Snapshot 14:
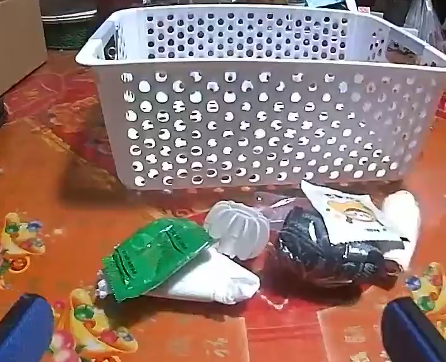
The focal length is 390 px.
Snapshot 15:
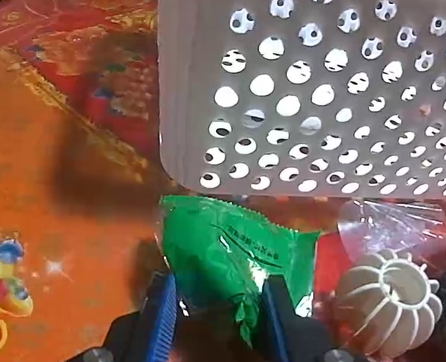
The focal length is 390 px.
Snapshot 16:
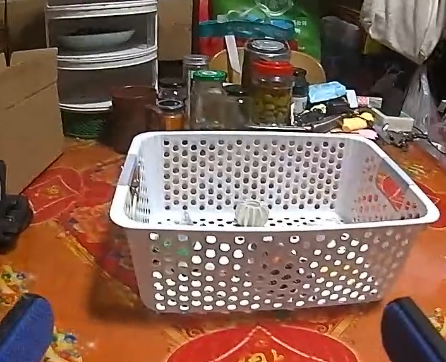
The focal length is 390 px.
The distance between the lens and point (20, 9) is 100.6cm.
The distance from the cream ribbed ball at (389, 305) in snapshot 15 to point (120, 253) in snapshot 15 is 11.2cm.
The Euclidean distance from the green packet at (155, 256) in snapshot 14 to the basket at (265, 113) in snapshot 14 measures 12.5cm.
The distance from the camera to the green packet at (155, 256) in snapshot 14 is 23.5cm.
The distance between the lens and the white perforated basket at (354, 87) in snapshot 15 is 13.8cm.
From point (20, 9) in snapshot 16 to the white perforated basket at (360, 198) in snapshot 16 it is 110.4cm.
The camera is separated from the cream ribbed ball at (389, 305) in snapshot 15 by 12.3cm.
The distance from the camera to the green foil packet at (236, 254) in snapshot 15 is 12.9cm.
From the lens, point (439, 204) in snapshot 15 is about 22.2cm away.
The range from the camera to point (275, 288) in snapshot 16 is 35.5cm.
